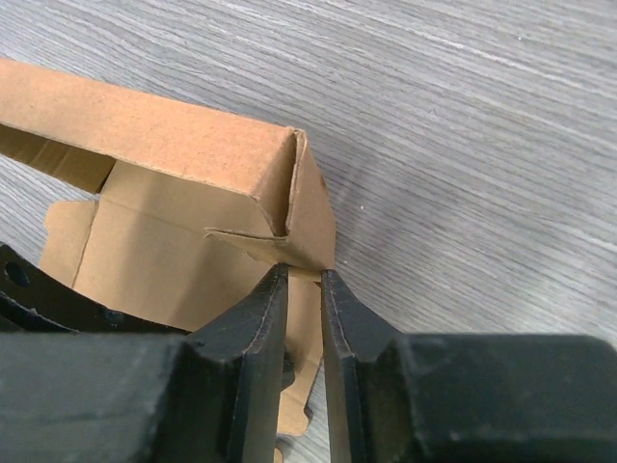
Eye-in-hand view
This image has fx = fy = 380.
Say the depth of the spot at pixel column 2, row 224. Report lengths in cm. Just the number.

24.0

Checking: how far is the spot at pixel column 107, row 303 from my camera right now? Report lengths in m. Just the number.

0.203

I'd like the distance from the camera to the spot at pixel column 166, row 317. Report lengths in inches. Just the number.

7.6

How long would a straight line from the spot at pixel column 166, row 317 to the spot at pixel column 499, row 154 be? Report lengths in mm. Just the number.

173

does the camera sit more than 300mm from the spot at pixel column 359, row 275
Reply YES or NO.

NO

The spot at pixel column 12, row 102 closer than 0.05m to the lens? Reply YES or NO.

NO

